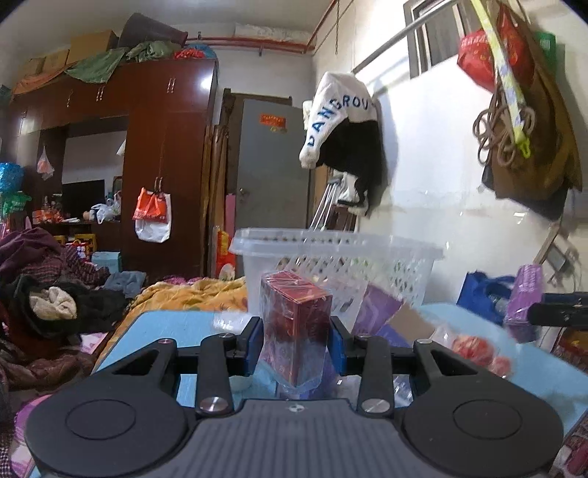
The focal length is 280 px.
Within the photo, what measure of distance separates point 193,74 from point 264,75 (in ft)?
3.10

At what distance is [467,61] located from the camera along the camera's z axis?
0.53 m

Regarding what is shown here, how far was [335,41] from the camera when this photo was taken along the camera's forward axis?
196.6 cm

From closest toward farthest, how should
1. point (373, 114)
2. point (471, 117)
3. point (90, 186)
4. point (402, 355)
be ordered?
point (402, 355), point (471, 117), point (373, 114), point (90, 186)

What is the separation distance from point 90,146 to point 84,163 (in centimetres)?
21.1

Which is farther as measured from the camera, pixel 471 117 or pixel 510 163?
pixel 471 117

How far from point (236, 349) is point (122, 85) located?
296.6cm

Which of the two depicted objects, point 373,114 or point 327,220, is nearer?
point 373,114

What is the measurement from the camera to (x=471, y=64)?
0.52m

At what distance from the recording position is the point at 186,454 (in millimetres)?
43

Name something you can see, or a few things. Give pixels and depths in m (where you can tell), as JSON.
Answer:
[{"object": "white plastic basket", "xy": [341, 254], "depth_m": 0.303}, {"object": "blue table", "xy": [153, 328], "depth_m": 0.342}, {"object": "purple box", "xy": [523, 296]}]

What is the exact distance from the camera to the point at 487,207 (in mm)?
752

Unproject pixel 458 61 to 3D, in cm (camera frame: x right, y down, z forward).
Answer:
(50.2, -61.1, 55.8)

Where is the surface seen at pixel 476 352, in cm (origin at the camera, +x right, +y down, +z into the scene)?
(13.4, 6.7, 16.3)

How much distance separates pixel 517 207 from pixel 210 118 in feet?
8.43

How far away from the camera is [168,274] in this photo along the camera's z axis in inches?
92.41

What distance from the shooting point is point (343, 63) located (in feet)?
6.10

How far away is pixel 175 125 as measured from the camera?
2.10 metres
